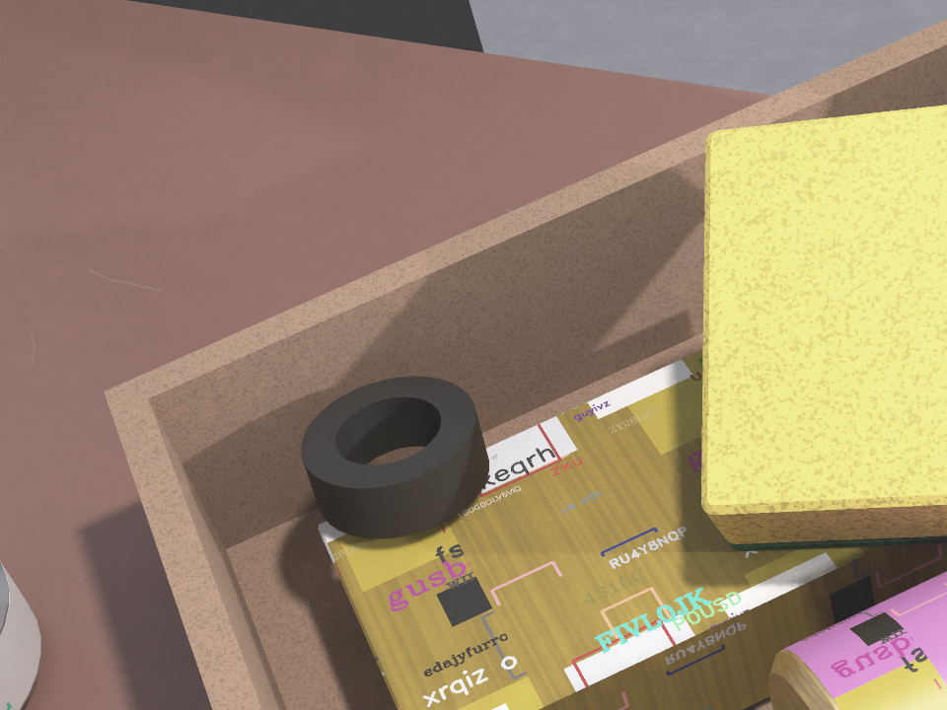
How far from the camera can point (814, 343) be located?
494mm

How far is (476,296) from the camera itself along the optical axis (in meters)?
0.595

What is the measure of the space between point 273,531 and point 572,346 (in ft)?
0.377

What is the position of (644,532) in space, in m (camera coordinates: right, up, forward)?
(0.048, -0.050, 0.532)

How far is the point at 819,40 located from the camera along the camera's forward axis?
2262mm

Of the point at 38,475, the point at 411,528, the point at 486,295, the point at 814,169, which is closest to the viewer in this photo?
the point at 814,169

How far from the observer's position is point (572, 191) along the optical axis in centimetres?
59.5

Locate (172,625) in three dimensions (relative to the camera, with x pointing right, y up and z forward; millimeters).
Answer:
(-96, -86, 608)

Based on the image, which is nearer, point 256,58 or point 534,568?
point 534,568

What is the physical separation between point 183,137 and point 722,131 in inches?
13.23

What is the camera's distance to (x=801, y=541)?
0.508 metres

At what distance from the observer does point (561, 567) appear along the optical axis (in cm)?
53.0

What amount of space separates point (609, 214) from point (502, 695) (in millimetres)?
166

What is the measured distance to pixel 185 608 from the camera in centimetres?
50.9

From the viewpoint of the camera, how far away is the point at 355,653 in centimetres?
57.8

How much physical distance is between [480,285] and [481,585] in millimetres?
105

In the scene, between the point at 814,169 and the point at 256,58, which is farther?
the point at 256,58

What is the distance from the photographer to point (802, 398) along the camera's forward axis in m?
0.489

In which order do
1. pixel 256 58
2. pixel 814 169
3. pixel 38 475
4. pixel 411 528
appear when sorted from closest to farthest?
pixel 814 169 < pixel 411 528 < pixel 38 475 < pixel 256 58

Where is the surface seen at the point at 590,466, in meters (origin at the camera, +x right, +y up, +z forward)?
(0.034, -0.033, 0.556)

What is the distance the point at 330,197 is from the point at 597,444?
0.225 meters

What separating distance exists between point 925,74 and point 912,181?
0.117m
